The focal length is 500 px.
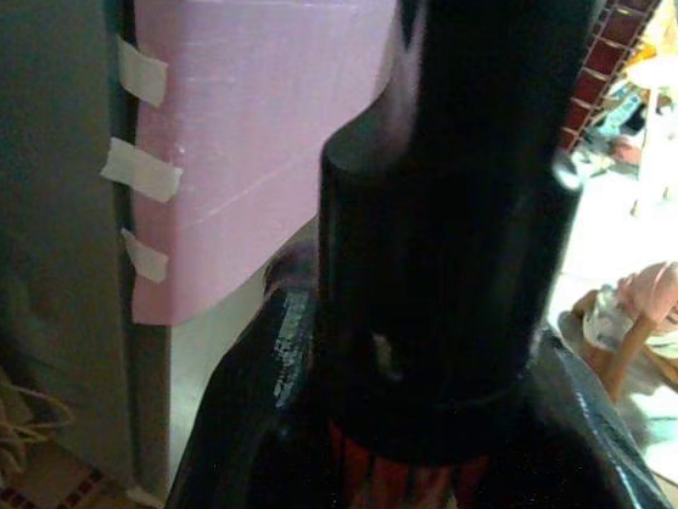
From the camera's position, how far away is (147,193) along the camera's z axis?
38.4 cm

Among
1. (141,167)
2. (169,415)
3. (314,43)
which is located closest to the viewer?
(141,167)

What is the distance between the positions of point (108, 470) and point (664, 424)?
1156 millimetres

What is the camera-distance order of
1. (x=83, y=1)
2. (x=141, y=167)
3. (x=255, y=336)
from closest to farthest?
1. (x=255, y=336)
2. (x=83, y=1)
3. (x=141, y=167)

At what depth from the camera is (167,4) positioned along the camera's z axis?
302mm

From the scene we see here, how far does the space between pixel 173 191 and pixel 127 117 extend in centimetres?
6.2

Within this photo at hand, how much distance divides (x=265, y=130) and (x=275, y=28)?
94mm

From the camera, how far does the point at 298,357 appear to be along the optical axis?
62 millimetres

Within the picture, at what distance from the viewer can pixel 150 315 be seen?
458 millimetres

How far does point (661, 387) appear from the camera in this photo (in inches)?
47.81

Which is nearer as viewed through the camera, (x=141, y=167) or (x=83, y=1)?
(x=83, y=1)

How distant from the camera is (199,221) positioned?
0.425 metres

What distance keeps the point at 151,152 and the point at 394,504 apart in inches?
13.80

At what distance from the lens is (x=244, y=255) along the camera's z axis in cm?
54.0

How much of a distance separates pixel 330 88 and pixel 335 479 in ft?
1.813

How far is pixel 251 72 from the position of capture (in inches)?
16.00

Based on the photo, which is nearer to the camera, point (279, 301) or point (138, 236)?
point (279, 301)

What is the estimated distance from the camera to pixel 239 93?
402mm

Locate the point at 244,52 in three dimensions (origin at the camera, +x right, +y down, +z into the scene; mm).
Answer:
(-75, -158, 387)

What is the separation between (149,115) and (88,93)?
48 millimetres

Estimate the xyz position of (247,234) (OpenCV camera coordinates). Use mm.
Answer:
(-97, -21, 528)

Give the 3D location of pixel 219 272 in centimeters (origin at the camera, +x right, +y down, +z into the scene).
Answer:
(-12.0, 1.8, 50.4)
